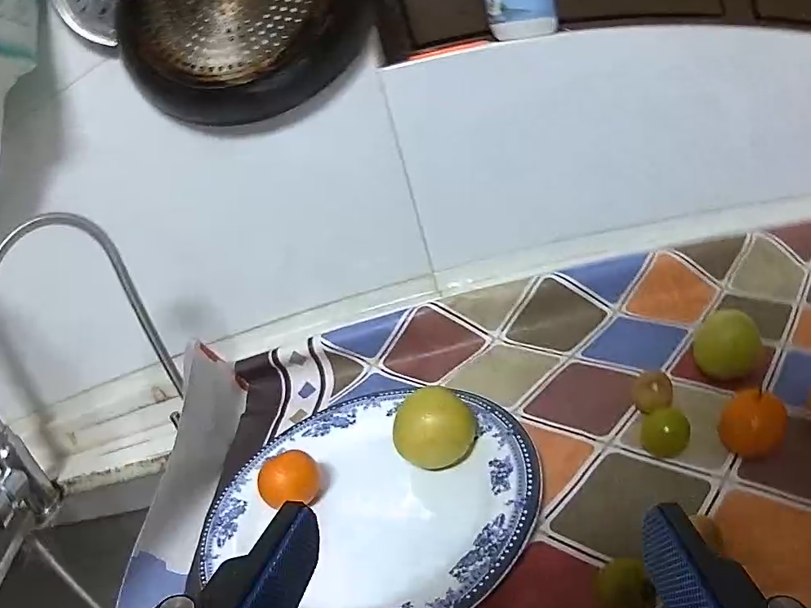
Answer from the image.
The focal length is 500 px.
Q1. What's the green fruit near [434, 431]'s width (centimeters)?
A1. Around 4.9 centimeters, I'd say.

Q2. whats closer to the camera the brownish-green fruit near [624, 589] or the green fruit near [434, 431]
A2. Pretty sure it's the brownish-green fruit.

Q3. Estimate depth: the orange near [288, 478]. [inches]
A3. Estimated at 11.5 inches.

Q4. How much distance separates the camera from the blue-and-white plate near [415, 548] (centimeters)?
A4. Approximately 26.2 centimeters.

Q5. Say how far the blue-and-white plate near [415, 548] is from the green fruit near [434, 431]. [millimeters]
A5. approx 70 millimeters

